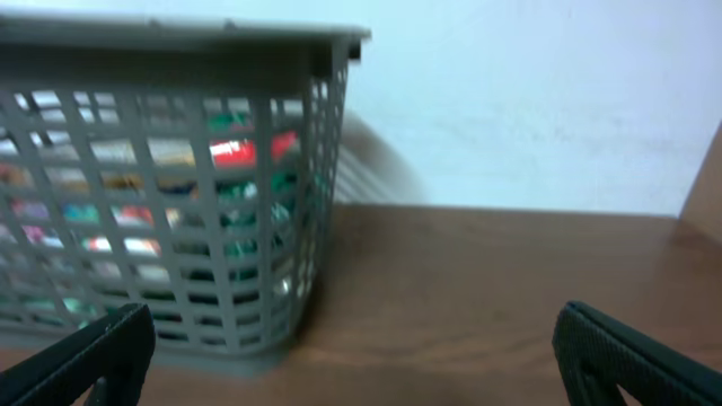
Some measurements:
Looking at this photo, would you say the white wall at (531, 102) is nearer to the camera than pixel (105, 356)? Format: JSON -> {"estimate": false}
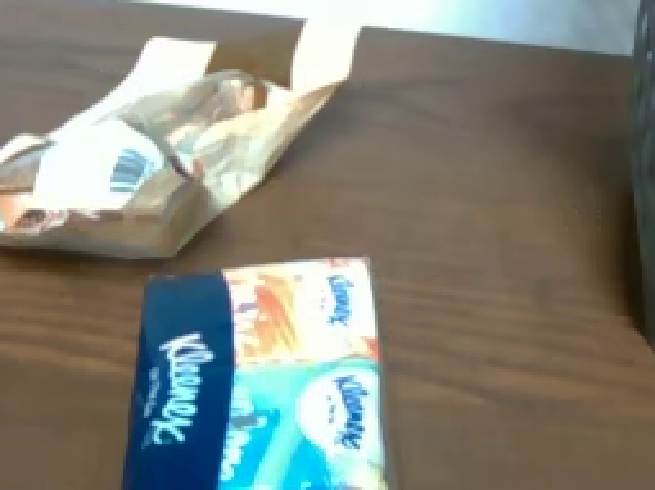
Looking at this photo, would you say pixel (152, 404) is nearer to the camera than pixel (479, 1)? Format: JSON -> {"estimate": true}
